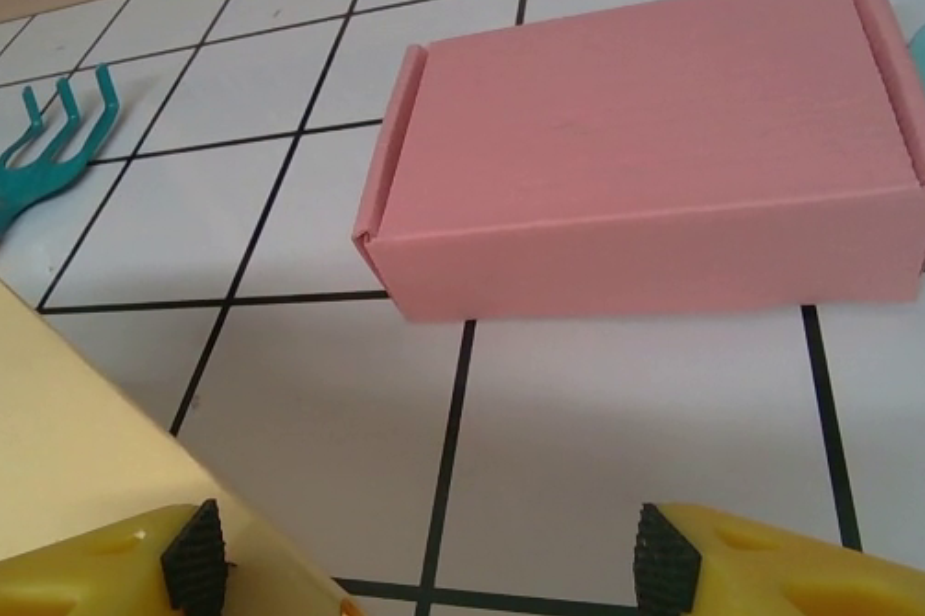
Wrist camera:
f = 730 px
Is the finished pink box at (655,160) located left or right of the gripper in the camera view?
Right
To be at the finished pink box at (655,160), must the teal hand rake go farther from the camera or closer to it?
Closer
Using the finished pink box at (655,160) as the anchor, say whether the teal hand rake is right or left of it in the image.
Left
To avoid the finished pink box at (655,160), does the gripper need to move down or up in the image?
Down
